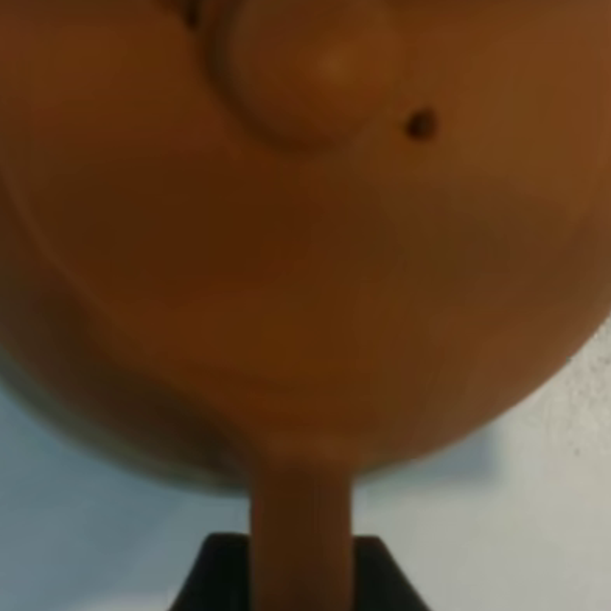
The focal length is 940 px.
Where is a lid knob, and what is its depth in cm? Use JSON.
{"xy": [307, 56], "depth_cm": 10.5}
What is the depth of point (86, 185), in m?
0.104
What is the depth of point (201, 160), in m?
0.106
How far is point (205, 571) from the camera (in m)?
0.107
